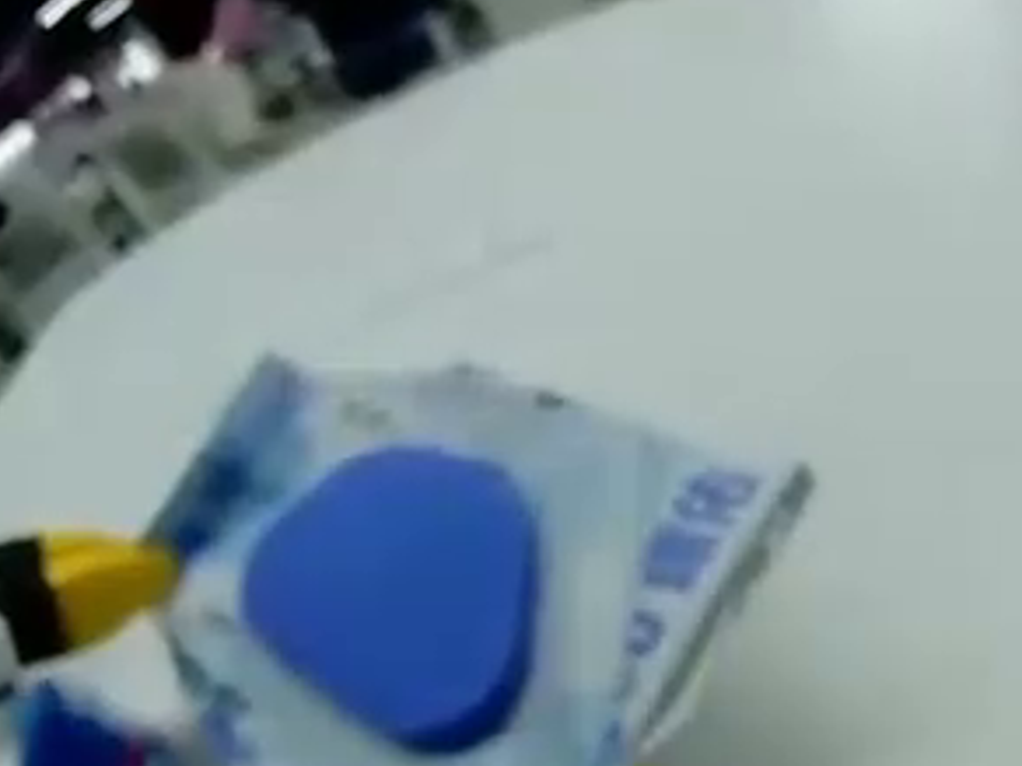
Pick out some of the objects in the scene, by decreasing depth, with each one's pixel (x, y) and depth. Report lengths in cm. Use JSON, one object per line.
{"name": "white chair", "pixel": [152, 162], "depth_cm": 196.0}
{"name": "white chair", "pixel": [211, 99], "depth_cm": 193.8}

